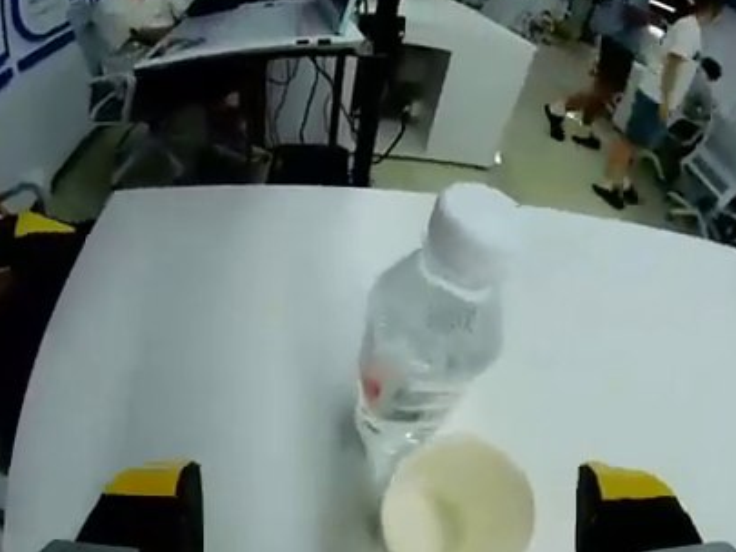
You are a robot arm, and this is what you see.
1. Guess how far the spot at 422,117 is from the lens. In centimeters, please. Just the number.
178.9
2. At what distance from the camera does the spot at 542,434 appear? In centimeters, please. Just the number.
25.5
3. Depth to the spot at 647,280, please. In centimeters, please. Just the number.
40.2
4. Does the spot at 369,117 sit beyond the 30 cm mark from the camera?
yes
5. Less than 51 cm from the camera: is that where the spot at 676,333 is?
yes
